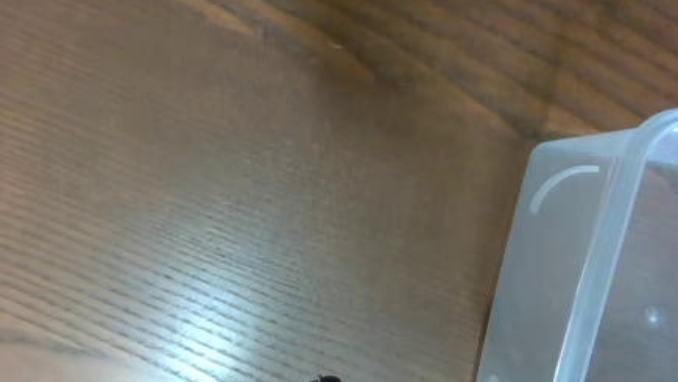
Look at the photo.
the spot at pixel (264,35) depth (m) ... 0.25
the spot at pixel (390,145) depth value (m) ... 0.26
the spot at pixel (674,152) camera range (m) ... 0.27
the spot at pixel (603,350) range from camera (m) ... 0.28
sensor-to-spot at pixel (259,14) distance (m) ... 0.24
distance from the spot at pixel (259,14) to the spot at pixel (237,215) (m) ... 0.10
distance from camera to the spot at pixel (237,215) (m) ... 0.25
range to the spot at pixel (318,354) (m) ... 0.26
